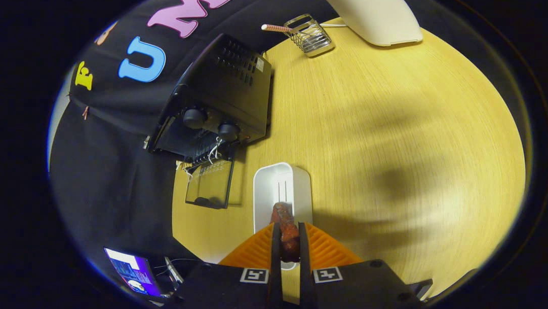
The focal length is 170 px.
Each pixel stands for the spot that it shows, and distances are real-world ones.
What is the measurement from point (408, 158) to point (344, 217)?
0.109 meters

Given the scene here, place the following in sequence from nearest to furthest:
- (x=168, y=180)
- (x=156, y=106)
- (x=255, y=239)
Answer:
(x=255, y=239) → (x=156, y=106) → (x=168, y=180)

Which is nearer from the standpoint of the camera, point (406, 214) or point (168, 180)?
point (406, 214)

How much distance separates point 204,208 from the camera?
42.1 cm

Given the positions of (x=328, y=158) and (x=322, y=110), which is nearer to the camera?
(x=328, y=158)

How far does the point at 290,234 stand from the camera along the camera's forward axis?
0.370 feet

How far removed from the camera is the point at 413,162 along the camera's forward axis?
0.439 ft

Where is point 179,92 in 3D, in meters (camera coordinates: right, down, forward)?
(-0.132, -0.098, 0.188)

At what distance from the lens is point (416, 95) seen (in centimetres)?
14.3

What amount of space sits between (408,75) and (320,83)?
0.539ft

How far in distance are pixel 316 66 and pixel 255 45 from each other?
0.412 metres

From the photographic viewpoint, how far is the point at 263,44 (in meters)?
0.531

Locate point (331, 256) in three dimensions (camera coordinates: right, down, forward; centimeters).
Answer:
(3.4, 7.2, 7.8)

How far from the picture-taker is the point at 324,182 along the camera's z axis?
0.207 metres

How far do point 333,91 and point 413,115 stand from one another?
0.142m

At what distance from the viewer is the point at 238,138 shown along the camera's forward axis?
1.021 ft

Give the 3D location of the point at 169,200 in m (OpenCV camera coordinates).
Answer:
(-0.692, 0.337, 0.896)

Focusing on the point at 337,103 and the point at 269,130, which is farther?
the point at 269,130

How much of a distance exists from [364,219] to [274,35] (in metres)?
0.714

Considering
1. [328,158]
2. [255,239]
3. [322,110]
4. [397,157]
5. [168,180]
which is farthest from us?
[168,180]

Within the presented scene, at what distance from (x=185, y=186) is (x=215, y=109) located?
52.9cm

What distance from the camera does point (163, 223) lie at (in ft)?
2.615

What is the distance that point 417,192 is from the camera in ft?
0.396
